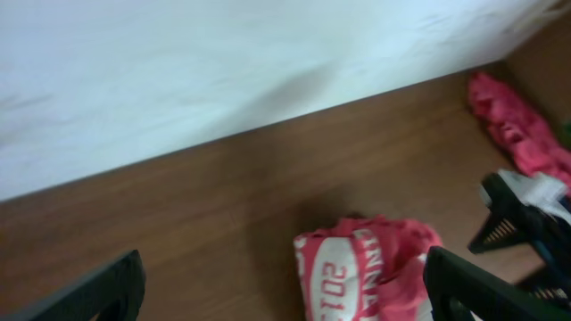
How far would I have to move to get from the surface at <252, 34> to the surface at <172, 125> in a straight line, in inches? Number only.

6.5

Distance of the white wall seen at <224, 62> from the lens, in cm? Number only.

33.0

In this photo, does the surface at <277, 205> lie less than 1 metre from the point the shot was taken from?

Yes

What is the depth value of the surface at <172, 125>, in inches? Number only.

15.3

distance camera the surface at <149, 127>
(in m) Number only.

0.368

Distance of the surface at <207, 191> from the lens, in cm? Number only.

43.7

